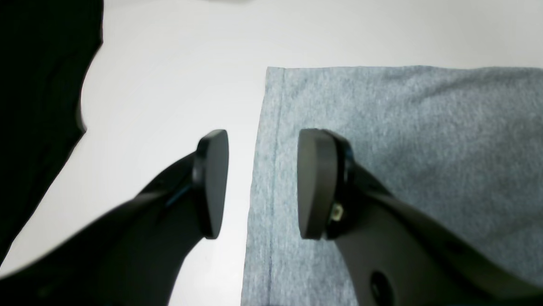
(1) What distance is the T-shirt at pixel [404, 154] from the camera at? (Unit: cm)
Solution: 23.1 centimeters
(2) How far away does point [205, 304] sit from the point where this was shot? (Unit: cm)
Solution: 23.2 centimeters
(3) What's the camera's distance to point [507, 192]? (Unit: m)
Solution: 0.202 meters
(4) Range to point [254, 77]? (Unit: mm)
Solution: 294 millimeters
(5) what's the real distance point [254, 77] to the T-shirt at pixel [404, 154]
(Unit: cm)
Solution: 17.8 centimeters
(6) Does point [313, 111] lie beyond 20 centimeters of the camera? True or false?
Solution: true
